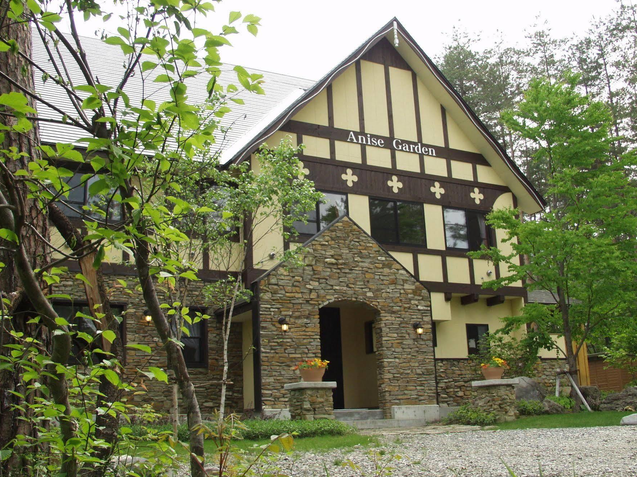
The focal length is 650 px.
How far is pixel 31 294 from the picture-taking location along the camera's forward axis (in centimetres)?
250

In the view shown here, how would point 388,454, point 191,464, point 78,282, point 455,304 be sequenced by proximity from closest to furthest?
point 191,464
point 388,454
point 78,282
point 455,304

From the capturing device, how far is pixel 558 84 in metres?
15.6

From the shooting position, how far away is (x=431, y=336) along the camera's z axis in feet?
46.2

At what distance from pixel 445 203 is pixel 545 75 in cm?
1856

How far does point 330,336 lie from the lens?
1620 centimetres

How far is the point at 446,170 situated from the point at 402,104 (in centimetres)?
211

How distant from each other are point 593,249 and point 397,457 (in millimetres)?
11436

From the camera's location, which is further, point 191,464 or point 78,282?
point 78,282

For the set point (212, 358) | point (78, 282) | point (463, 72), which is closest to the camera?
point (78, 282)

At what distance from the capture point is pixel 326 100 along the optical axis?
15915 mm

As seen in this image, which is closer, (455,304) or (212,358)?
(212,358)

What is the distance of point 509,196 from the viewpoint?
725 inches

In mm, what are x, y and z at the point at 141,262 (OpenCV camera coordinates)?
(-804, 111, 2949)

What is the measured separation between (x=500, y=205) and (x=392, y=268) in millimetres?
5561

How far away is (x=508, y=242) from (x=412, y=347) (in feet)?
18.3

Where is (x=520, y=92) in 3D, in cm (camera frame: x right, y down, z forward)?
(1016, -734, 3278)

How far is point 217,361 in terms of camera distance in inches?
554

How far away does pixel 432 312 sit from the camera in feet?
52.2

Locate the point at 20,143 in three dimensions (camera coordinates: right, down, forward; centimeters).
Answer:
(-165, -53, 358)

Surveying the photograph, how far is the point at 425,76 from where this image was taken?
1742 cm

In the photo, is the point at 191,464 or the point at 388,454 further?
the point at 388,454

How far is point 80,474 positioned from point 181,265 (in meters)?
1.64
